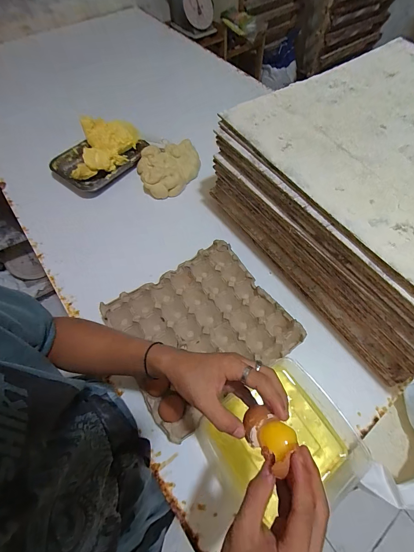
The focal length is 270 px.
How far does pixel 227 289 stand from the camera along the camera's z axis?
0.585 metres

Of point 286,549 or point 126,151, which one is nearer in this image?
point 286,549

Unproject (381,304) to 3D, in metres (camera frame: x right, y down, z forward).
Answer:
(0.276, 0.044, 0.412)

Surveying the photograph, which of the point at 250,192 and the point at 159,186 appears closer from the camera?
the point at 250,192

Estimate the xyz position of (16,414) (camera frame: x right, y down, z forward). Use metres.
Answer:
(-0.162, 0.118, 0.242)

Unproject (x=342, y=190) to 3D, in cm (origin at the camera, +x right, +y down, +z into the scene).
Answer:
(23.0, -14.5, 43.7)

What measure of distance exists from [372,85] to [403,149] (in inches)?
8.49

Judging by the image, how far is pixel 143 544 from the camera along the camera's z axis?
15.83 inches

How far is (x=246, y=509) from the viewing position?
245 mm

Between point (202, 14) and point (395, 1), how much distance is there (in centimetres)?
119.8

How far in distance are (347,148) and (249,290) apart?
0.343 m

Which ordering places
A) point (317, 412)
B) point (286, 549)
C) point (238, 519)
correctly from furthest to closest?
point (317, 412) → point (238, 519) → point (286, 549)

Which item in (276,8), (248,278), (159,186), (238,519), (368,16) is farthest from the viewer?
(276,8)

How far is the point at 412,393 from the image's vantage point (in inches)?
29.88

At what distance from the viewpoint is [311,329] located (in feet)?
1.917

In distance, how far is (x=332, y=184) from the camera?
1.447 feet

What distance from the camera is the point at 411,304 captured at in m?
0.364

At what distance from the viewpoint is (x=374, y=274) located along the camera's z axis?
39.1cm

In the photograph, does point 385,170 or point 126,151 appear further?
point 126,151

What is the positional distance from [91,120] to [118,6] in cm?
138.2

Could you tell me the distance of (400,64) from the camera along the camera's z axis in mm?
613

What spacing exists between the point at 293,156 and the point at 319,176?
0.067 metres

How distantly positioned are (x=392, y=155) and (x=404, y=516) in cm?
132.1
